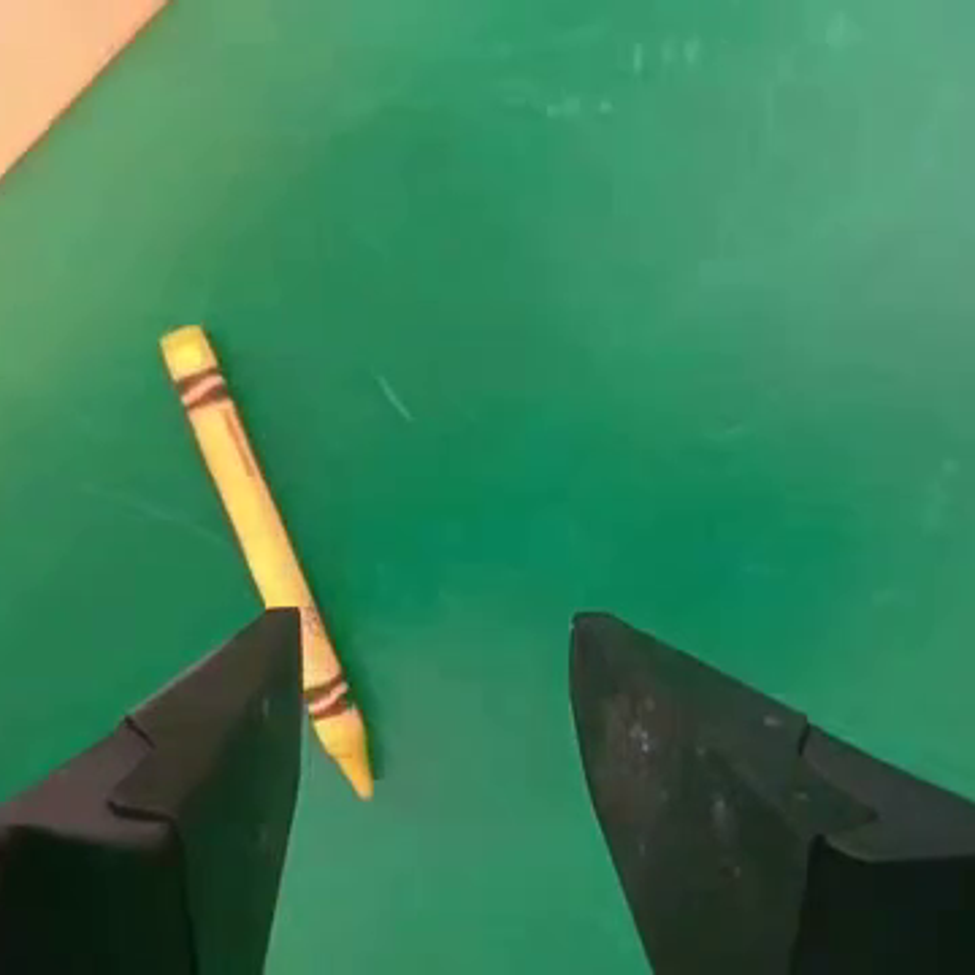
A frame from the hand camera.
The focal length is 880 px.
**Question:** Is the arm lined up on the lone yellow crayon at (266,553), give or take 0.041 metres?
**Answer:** yes

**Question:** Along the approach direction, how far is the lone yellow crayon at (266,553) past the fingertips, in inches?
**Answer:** 2.0 inches ahead.

